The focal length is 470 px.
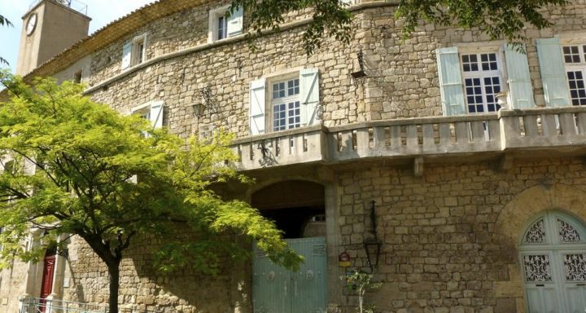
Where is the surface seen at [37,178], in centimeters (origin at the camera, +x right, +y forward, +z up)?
(-516, 942, -45)

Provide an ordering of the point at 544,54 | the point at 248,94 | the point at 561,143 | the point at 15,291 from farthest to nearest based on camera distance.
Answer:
the point at 15,291, the point at 248,94, the point at 544,54, the point at 561,143

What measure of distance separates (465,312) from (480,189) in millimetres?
2451

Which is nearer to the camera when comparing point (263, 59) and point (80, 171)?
point (80, 171)

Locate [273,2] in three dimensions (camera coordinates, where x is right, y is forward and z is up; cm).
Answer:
(-32, 738, 244)

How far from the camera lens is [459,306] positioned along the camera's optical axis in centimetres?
897

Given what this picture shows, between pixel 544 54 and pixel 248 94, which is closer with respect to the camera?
pixel 544 54

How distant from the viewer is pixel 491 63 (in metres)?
10.7

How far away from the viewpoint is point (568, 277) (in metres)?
8.98

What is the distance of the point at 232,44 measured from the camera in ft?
43.0

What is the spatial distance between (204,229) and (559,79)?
8168mm

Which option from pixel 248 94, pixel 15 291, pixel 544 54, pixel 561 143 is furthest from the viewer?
pixel 15 291

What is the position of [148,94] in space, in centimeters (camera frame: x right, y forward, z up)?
(-441, 1423, 188)

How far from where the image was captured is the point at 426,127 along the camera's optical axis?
933 cm

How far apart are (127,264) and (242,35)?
23.3ft

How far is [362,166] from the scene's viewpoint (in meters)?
10.1

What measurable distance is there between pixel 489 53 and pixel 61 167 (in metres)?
9.49

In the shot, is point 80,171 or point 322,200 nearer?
point 80,171

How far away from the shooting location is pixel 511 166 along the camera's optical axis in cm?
940

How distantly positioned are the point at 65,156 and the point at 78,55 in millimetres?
9885

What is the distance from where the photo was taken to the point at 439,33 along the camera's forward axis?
10.9m

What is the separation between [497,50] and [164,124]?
900 centimetres

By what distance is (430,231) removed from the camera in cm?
950
